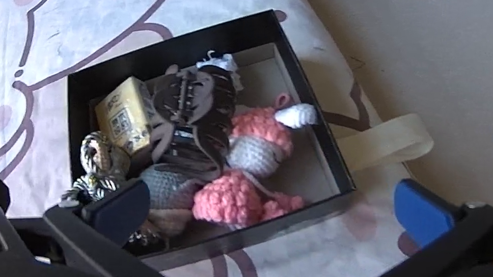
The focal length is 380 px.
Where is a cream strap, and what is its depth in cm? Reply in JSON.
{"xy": [389, 143], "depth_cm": 32.4}
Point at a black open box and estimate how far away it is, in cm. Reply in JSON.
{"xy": [318, 122], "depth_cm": 28.4}
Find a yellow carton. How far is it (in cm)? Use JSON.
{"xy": [125, 118], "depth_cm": 31.7}
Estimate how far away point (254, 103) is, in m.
0.358
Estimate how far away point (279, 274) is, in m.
0.277
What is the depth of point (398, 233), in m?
0.292
